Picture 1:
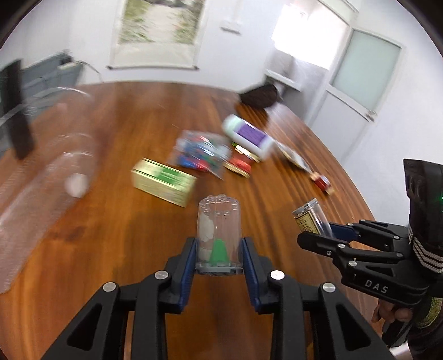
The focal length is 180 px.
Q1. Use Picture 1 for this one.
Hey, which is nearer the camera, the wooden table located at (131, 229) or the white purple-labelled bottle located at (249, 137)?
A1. The wooden table is in front.

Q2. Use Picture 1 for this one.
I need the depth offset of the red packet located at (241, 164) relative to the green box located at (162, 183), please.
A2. 3.6 in farther.

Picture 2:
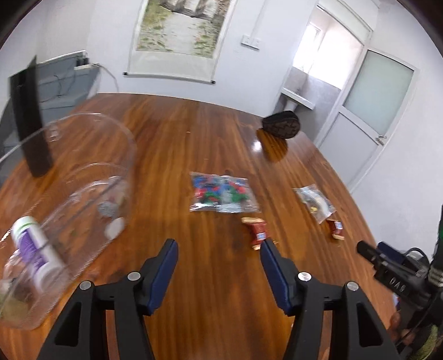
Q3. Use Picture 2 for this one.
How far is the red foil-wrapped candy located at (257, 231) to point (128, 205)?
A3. Around 7.4 in.

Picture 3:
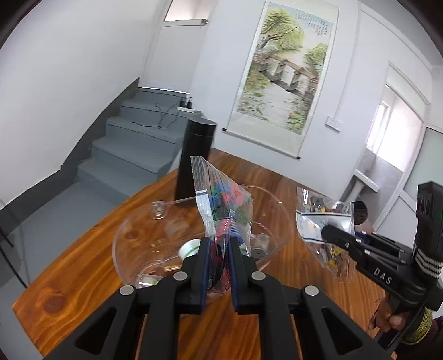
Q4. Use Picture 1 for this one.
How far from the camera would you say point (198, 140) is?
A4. About 12.4 in.

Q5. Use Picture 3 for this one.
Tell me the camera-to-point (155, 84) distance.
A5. Its depth is about 67.0 in.

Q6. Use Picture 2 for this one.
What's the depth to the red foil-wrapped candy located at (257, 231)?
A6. That's 9.7 in.

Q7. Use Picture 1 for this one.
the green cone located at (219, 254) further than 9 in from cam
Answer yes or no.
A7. No.

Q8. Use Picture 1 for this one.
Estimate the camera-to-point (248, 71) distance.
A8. Somewhere near 54.7 in.

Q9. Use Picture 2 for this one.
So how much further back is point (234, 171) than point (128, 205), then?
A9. 6.2 in, approximately.

